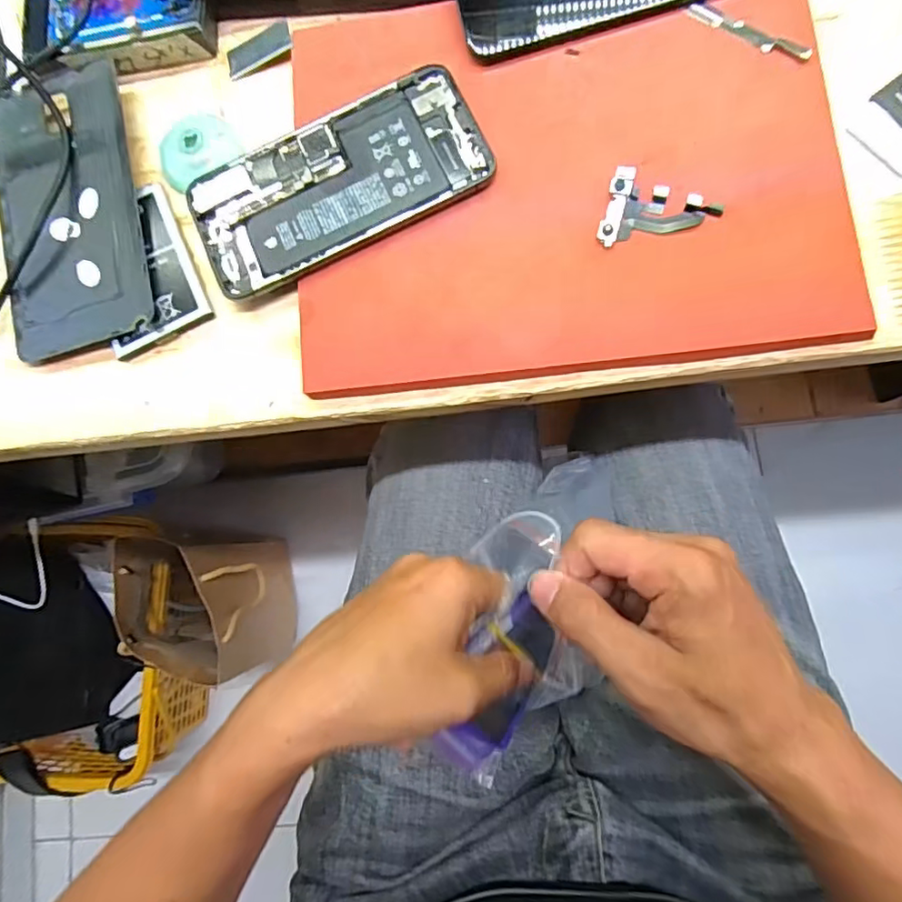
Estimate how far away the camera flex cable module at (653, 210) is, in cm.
25.3
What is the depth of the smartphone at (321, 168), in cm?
27.2
